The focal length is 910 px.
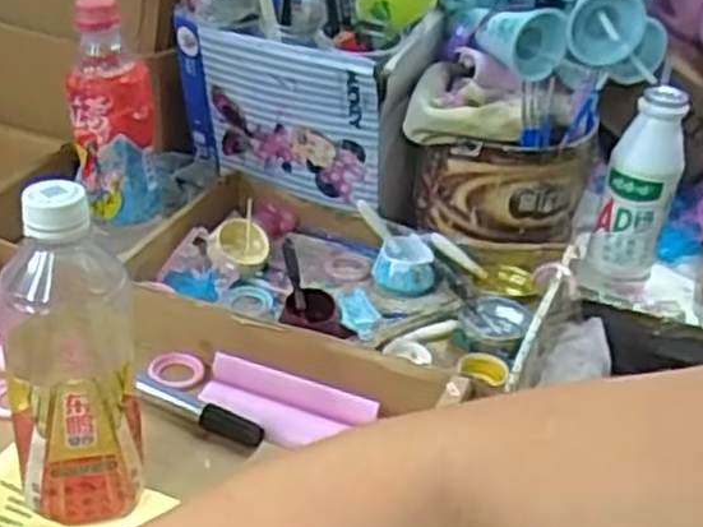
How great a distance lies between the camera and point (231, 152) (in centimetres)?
75.6

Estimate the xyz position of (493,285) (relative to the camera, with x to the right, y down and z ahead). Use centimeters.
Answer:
(10.6, 1.7, 70.2)

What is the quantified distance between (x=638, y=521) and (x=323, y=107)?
1.474ft

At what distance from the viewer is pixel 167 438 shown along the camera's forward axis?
0.548 m

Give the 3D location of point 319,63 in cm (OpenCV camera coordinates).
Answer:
(-2.4, -14.4, 66.0)

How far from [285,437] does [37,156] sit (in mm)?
373

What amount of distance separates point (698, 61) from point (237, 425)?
565mm

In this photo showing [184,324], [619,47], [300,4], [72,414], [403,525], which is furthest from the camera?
[300,4]

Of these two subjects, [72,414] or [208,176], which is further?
[208,176]

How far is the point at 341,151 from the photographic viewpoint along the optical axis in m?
0.705

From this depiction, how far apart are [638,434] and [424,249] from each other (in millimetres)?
412

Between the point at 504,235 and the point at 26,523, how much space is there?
0.406m

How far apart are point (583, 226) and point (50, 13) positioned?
48.7 cm

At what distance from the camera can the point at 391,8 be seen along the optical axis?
0.683m

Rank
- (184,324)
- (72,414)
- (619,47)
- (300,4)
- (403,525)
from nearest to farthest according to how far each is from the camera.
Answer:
(403,525), (72,414), (184,324), (619,47), (300,4)

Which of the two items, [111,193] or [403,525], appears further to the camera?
[111,193]

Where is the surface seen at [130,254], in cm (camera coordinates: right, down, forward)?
(-16.4, -0.7, 66.3)

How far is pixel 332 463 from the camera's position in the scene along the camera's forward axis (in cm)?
37.4

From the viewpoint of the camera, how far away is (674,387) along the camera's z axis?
0.315m

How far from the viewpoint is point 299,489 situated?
1.227 ft

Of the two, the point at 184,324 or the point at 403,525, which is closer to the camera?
the point at 403,525

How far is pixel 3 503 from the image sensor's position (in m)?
0.485

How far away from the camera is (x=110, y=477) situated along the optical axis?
1.529 feet
